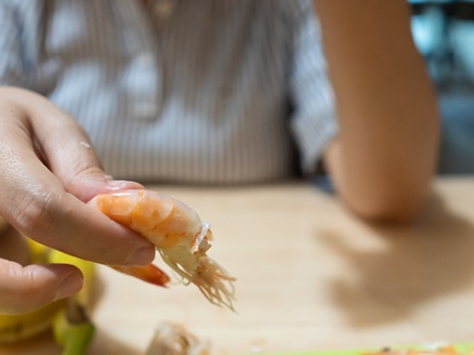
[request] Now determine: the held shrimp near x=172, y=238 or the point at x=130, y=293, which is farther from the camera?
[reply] the point at x=130, y=293
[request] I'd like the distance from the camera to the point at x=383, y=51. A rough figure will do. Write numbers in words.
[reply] fifty-four centimetres
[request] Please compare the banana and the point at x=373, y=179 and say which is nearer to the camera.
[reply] the banana
